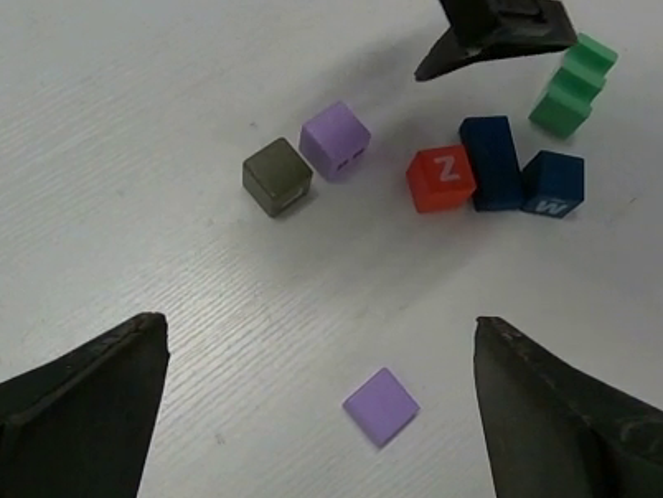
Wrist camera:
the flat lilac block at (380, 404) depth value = 35 centimeters
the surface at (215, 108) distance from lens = 40 centimeters
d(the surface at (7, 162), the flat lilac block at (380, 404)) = 25 centimeters
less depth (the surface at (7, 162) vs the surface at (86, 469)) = The surface at (86, 469)
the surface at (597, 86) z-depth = 41 centimeters
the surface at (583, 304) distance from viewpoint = 40 centimeters
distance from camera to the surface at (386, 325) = 37 centimeters
